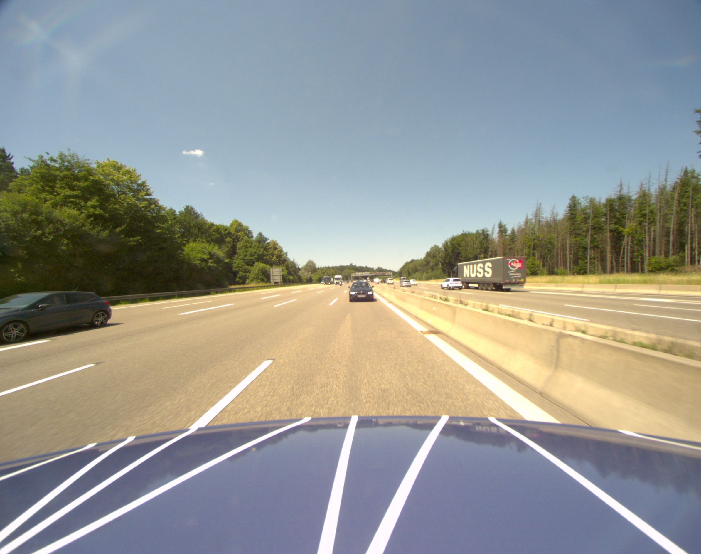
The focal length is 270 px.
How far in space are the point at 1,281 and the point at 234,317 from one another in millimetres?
19380

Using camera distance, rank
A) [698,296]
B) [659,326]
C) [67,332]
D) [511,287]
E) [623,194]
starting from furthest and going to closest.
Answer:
[623,194], [511,287], [698,296], [67,332], [659,326]

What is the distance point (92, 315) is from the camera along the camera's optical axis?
10.1 metres

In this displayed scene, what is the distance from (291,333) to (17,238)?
25.2 m

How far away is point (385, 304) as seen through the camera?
17.6 meters

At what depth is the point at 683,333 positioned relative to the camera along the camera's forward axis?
7.64 m

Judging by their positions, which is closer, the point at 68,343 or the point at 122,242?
the point at 68,343

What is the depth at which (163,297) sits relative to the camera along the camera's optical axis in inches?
1090

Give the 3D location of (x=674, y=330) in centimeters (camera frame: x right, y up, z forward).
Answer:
(1004, -166, 806)

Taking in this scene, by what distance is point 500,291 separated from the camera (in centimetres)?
3036

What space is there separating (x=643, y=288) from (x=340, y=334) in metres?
30.8

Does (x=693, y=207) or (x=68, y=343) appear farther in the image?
(x=693, y=207)

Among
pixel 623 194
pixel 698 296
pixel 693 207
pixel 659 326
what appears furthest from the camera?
pixel 623 194

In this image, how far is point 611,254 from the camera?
7697 cm

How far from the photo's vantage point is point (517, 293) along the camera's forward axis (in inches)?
1066

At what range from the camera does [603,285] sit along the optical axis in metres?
27.2

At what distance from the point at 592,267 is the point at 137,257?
305 ft

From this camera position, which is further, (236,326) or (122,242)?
(122,242)

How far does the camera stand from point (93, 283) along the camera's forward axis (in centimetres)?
2442

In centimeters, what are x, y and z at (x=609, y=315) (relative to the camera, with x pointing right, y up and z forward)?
(1132, -169, 1142)

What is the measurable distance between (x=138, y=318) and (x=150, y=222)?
2353 centimetres

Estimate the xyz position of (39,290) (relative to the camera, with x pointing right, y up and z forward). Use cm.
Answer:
(-2330, -102, 2048)

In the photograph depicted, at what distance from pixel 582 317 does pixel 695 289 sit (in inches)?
757
